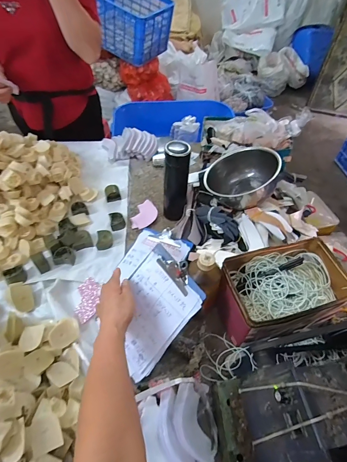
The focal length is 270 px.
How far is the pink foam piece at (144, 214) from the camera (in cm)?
78.3
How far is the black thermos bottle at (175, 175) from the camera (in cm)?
70.5
